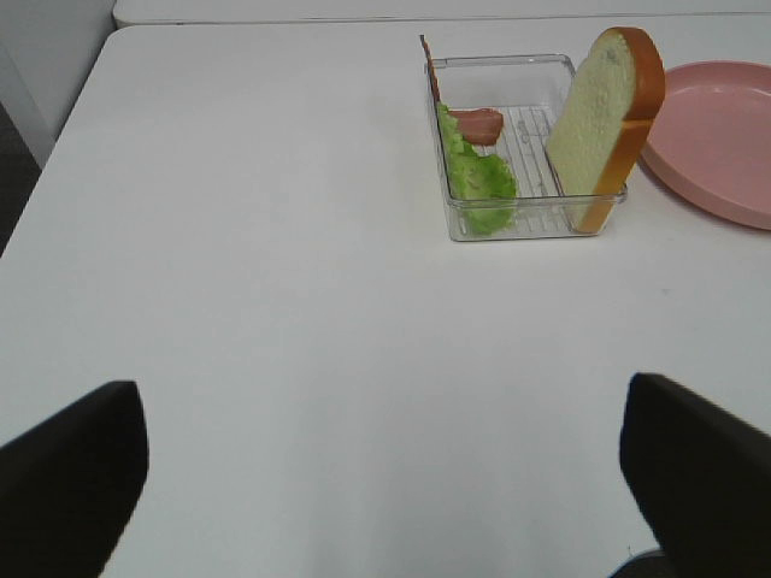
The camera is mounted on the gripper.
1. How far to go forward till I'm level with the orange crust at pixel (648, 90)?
I'd say 29.8 cm.
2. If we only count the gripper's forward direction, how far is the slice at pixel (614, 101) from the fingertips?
About 32.1 cm, forward only.
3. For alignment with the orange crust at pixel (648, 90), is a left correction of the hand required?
No
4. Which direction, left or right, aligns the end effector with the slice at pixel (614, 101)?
For the slice at pixel (614, 101), it's right.
